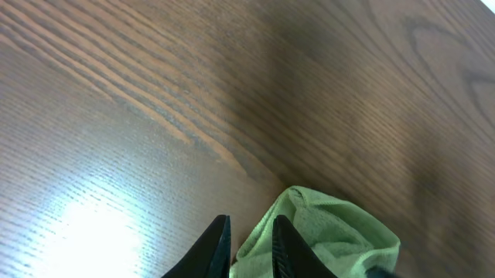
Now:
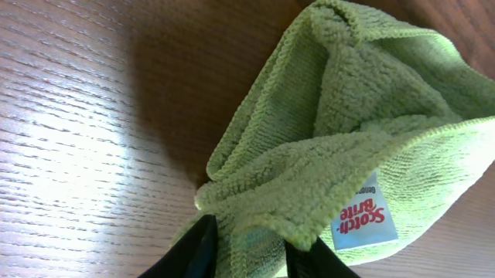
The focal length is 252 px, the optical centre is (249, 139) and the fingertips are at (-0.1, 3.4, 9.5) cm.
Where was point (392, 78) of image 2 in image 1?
[326, 222]
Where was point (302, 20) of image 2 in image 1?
[284, 194]
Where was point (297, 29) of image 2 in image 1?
[282, 197]
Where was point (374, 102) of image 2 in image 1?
[319, 232]
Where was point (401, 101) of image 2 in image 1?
[335, 233]
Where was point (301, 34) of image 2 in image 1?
[285, 198]
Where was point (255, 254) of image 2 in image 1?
out of view
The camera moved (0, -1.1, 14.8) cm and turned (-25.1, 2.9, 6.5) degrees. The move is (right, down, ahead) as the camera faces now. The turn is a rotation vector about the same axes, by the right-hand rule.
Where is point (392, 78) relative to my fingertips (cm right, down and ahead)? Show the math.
Same point in image 1: (326, 222)
Lens distortion: small
Without the rotation = (326, 222) rotated by (25.1, -2.9, -6.5) degrees = (312, 100)
Shift in x = 312 - 392 = -80 px
Pixels from centre = 312 - 249 = 63 px
Depth = (focal length × move right - pixels from centre × move ahead) / shift = (252 × 0 - 63 × 14.8) / (-80) = (0 - 932.4) / (-80) = -932.4 / (-80) = 11.7 cm
Right of the camera = (x - centre x) × depth / focal length = (392 - 249) × 11.7 / 252 = 6.6 cm
Down from the camera = (y - centre y) × depth / focal length = (78 - 139) × 11.7 / 252 = -2.8 cm
From the fingertips = (right, down, depth) - fingertips = (6.6, -2.8, 11.7) - (-0.1, 3.4, 9.5) = (6.7, -6.2, 2.2) cm
Between the fingers? no
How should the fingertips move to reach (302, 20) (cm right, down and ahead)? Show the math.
Same point in image 1: (284, 194)
Lens distortion: small
Without the rotation = (284, 194) rotated by (25.1, -2.9, -6.5) degrees = (271, 78)
Shift in y = 78 - 20 = 58 px
Pixels from centre = 78 - 139 = -61 px
Depth = (focal length × move down - pixels from centre × move ahead) / shift = (252 × (-1.1) - (-61) × 14.8) / 58 = (-277.2 - (-902.8)) / 58 = 625.6 / 58 = 10.8 cm
Right of the camera = (x - centre x) × depth / focal length = (302 - 249) × 10.8 / 252 = 2.3 cm
Down from the camera = (y - centre y) × depth / focal length = (20 - 139) × 10.8 / 252 = -5.1 cm
From the fingertips = (right, down, depth) - fingertips = (2.3, -5.1, 10.8) - (-0.1, 3.4, 9.5) = (2.4, -8.5, 1.3) cm
Between the fingers? no
